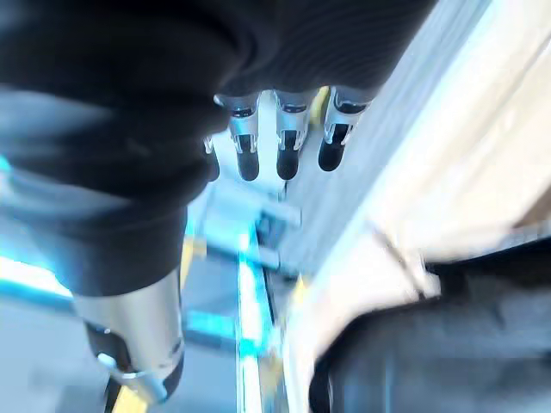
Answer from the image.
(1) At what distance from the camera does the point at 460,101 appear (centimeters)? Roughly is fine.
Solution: The distance from the camera to the point at 460,101 is 25 centimeters.
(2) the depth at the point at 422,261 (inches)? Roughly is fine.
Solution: The point at 422,261 lies at roughly 11 inches from the camera.
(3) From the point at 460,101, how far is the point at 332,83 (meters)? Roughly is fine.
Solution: The segment joining the point at 460,101 and the point at 332,83 has a length of 0.26 meters.
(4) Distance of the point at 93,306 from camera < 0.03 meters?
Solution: No
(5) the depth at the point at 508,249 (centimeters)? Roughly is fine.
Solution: The distance from the camera to the point at 508,249 is 21 centimeters.
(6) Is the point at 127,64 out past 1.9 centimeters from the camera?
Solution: Yes
